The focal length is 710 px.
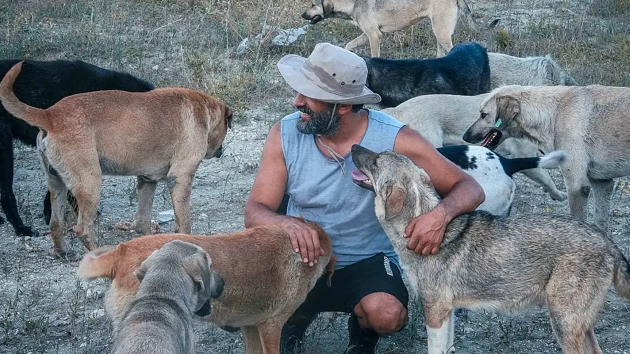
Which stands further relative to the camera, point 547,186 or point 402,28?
point 402,28

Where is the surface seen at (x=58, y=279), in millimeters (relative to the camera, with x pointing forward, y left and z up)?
(5163, 1870, -745)

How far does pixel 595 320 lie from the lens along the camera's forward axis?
3633 mm

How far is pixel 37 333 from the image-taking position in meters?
4.27

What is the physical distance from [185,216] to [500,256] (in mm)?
2830

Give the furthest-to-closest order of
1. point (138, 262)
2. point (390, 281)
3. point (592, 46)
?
point (592, 46) > point (390, 281) > point (138, 262)

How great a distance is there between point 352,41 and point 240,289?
7786 millimetres

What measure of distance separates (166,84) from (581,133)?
528 centimetres

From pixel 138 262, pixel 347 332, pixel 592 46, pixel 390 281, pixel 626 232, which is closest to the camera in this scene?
pixel 138 262

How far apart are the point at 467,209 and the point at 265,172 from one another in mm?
1144

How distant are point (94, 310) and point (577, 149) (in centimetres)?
395

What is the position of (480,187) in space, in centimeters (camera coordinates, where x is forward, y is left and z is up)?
(399, -93, -6)

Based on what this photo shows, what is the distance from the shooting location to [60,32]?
34.7 feet

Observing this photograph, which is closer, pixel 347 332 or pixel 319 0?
pixel 347 332

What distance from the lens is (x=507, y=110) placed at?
238 inches

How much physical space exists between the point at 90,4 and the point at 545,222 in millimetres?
9908

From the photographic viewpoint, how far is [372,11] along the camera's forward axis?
10.8 m

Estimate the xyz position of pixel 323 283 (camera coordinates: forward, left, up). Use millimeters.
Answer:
(4153, -51, -623)

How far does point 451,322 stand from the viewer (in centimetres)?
387

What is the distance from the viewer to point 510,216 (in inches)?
154

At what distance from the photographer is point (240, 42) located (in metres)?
10.5

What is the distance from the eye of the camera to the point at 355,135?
4028mm

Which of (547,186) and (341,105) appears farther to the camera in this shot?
(547,186)
